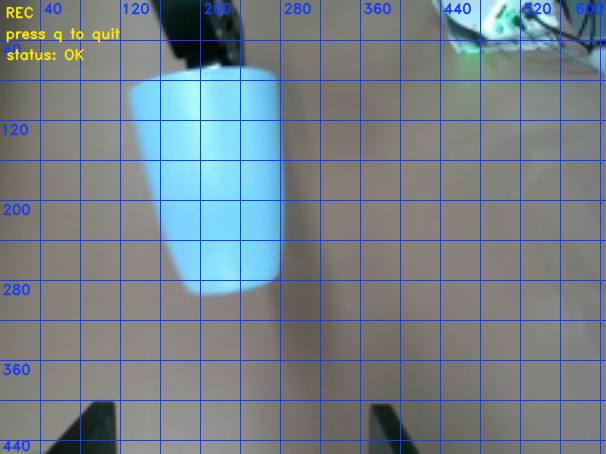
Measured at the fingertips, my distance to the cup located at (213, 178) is 16.0 cm.
